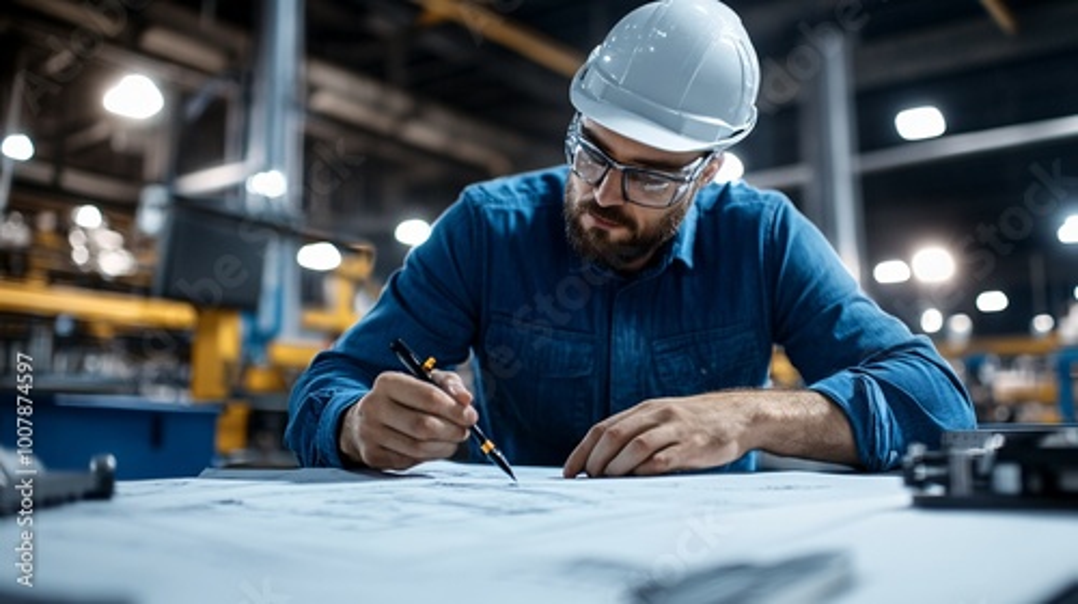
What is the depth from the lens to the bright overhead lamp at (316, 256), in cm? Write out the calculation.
Opposite edges: (296, 256), (341, 256)
Real size across the view ≈ 22.2 cm
Size in pixels = 341 − 296 = 45 px
Focal length ≈ 870 px
Depth = focal length × real size / size in pixels = 870 × 22.2 / 45 = 429.2 cm
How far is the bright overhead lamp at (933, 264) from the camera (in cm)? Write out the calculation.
Opposite edges: (910, 264), (955, 264)
Real size across the view ≈ 29.9 cm
Size in pixels = 955 − 910 = 45 px
Depth = focal length × real size / size in pixels = 870 × 29.9 / 45 = 578.1 cm
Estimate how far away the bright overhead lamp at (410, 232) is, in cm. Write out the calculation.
Opposite edges: (393, 232), (430, 232)
Real size across the view ≈ 27.3 cm
Size in pixels = 430 − 393 = 37 px
Depth = focal length × real size / size in pixels = 870 × 27.3 / 37 = 641.9 cm
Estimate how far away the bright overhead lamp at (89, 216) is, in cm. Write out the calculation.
Opposite edges: (72, 217), (103, 217)
Real size across the view ≈ 24.3 cm
Size in pixels = 103 − 72 = 31 px
Depth = focal length × real size / size in pixels = 870 × 24.3 / 31 = 682.0 cm
